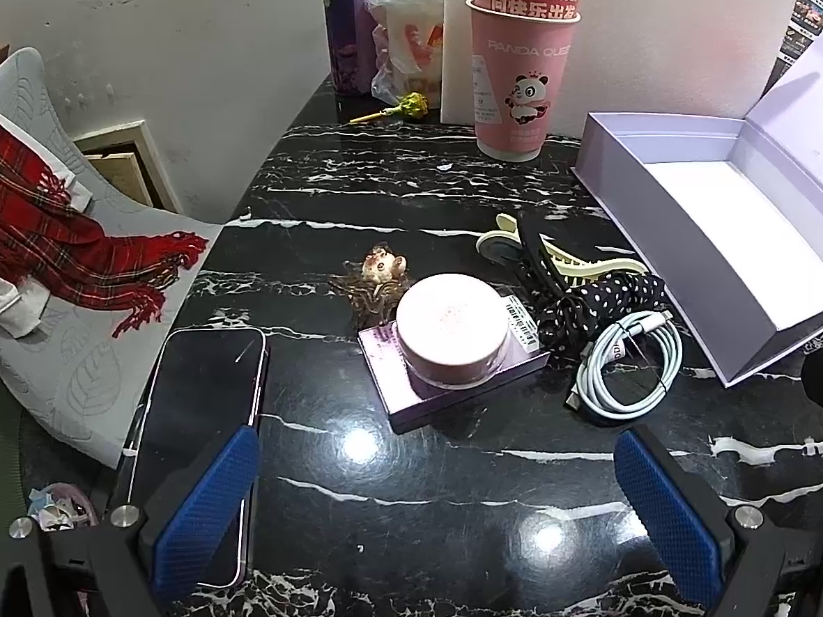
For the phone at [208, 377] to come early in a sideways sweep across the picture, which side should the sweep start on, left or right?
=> Left.
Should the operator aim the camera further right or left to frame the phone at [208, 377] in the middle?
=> Left.
